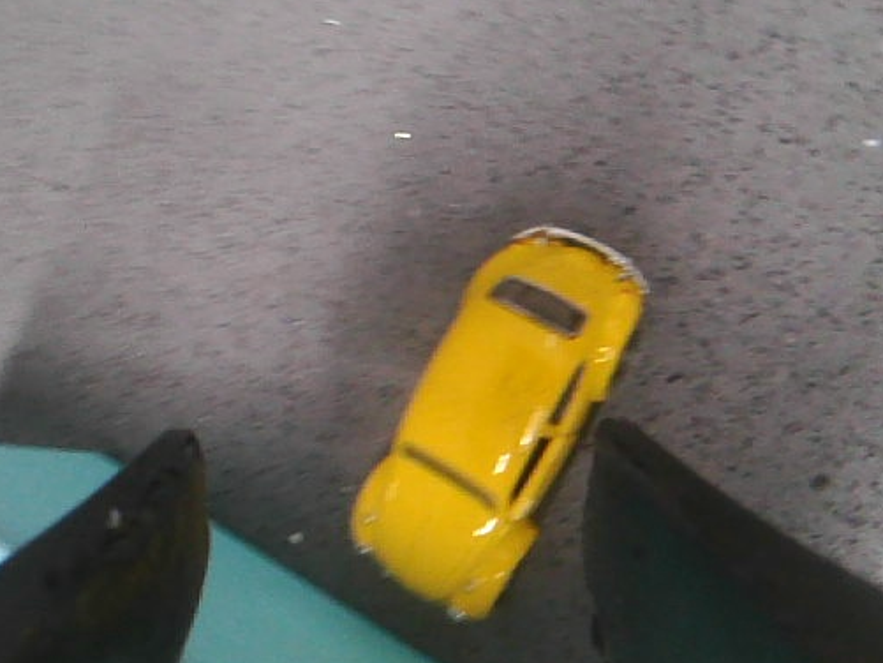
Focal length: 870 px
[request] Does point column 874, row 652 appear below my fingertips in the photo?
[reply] yes
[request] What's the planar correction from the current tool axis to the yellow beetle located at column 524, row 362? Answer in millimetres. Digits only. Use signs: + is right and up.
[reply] (36, -22)
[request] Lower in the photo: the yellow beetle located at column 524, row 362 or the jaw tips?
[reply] the jaw tips
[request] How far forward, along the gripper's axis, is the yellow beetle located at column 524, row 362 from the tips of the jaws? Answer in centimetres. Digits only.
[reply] 9.7
